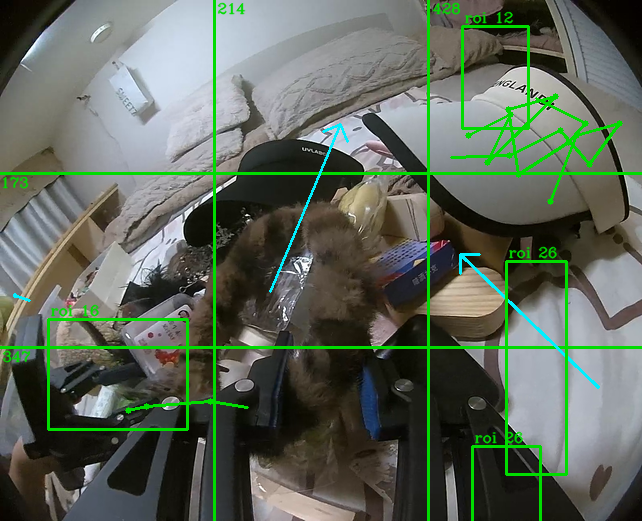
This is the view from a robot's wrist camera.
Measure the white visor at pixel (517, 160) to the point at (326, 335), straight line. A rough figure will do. 14 centimeters
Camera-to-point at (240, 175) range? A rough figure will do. About 28 centimeters from the camera.
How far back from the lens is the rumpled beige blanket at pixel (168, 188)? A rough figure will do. Roughly 76 centimeters from the viewpoint.
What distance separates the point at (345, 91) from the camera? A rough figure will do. Somewhere near 64 centimeters.
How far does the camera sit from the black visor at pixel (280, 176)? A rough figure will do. 24 centimeters from the camera.
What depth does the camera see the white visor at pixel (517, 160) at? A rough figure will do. It's about 10 centimeters away.
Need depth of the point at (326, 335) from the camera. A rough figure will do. About 10 centimeters.
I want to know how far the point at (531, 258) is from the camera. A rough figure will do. The depth is 13 centimeters.
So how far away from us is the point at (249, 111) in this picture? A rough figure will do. It's roughly 78 centimeters from the lens.
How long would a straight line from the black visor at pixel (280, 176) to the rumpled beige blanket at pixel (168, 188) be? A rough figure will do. They're about 78 centimeters apart.
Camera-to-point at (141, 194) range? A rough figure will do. Roughly 77 centimeters.
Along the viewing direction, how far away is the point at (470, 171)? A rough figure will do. 11 centimeters from the camera.
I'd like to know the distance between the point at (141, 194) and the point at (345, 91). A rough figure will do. About 86 centimeters apart.
